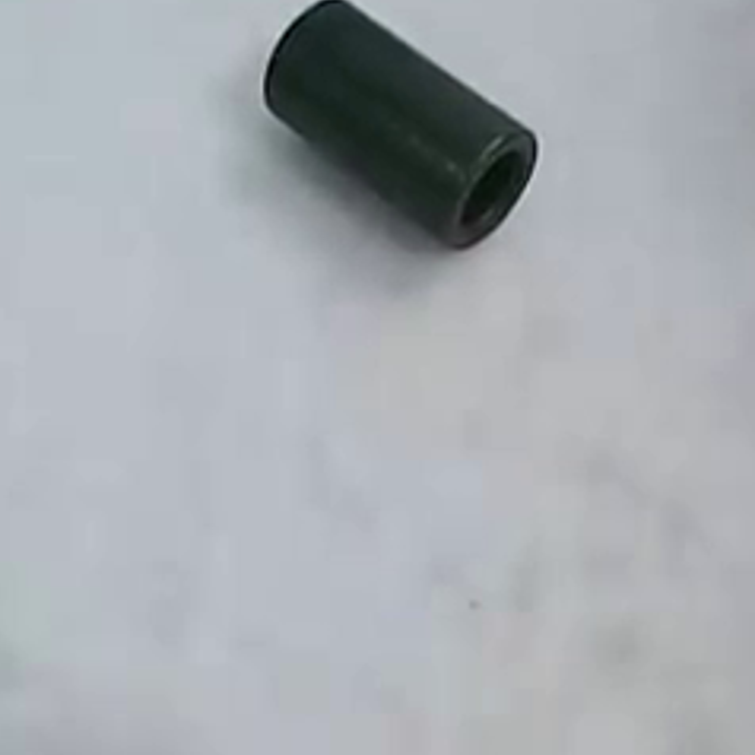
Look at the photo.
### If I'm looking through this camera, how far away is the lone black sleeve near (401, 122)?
~19.0 centimeters

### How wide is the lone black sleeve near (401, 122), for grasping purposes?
~1.8 centimeters

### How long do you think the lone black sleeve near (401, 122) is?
~4.0 centimeters

